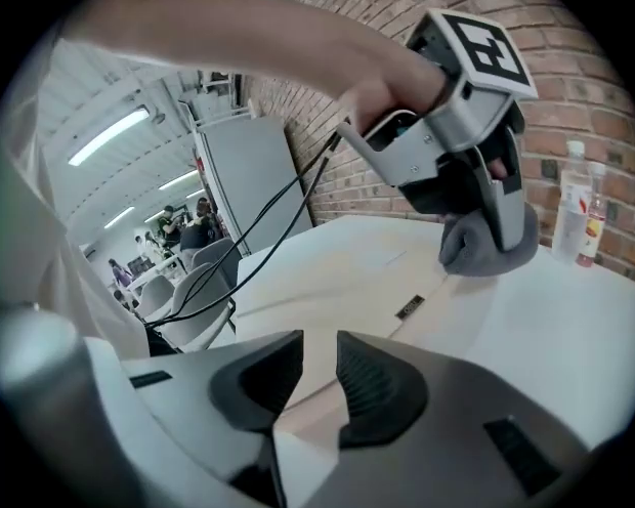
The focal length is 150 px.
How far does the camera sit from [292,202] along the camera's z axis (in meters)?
1.040

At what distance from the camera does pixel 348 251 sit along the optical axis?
0.434m

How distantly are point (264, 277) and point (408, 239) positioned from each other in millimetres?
425

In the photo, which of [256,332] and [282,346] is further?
[256,332]

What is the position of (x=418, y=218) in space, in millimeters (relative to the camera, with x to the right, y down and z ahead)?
(357, -126, 483)

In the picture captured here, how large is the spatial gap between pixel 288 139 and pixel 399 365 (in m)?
1.368

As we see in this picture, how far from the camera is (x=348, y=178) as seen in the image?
27.73 inches

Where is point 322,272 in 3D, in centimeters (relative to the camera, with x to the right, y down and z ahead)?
(1.1, 4.6, 37.2)

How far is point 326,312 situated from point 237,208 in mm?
902

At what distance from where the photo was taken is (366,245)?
43.6 centimetres

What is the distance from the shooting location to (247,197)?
895mm

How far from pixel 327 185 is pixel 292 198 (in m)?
0.277

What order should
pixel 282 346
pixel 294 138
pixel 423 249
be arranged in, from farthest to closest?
pixel 294 138 → pixel 423 249 → pixel 282 346

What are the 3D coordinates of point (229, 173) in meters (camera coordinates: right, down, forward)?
(-0.535, -0.491, 0.808)

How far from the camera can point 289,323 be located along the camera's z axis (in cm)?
25.1

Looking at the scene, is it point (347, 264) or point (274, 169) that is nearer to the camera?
point (347, 264)

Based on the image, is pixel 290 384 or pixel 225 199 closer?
pixel 290 384

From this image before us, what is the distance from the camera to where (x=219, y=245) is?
0.970 meters

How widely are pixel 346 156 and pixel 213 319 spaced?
1042 mm

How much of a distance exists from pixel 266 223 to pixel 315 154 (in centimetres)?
54.1

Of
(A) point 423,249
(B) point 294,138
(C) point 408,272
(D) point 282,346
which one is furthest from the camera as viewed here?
(B) point 294,138

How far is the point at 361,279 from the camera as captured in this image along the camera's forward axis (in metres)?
0.307

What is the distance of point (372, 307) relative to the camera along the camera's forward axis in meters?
0.230
